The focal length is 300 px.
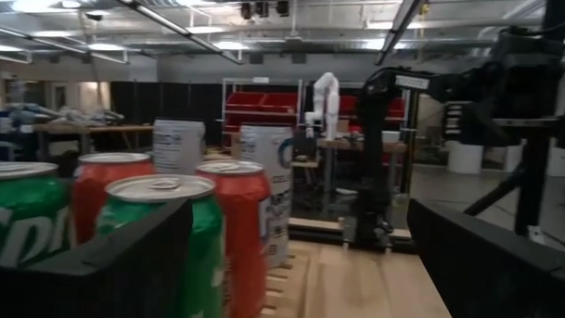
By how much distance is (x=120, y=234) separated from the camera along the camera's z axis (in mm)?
71

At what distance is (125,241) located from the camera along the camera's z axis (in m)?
0.068

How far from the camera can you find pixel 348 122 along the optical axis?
3578mm

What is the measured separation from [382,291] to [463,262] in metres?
0.592

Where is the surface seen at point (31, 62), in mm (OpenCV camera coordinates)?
(-3954, -1518, 4638)

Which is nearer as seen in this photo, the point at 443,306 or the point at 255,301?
the point at 255,301

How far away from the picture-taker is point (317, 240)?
845 millimetres

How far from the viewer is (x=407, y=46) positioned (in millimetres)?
5035

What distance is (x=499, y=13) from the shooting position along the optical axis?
398.8 cm

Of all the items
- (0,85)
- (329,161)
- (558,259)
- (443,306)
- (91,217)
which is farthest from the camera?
(0,85)

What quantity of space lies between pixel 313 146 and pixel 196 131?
2.793 meters

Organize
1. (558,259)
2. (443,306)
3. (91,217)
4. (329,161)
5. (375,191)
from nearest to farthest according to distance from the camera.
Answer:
(558,259) < (91,217) < (443,306) < (375,191) < (329,161)

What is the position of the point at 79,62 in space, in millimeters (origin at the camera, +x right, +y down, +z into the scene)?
(-3304, -1569, 4809)

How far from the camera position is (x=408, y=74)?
0.652 meters

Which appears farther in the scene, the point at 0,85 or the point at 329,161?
the point at 0,85

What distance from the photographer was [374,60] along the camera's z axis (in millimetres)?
5358

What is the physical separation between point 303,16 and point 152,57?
2671 millimetres

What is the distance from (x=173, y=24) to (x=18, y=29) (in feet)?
7.420

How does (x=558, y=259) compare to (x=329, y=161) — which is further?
(x=329, y=161)

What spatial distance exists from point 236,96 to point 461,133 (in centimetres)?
444.6

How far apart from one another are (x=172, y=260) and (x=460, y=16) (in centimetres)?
509.7

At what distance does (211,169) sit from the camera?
0.741 feet

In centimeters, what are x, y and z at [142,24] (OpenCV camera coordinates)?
(-229.1, -219.9, 485.9)
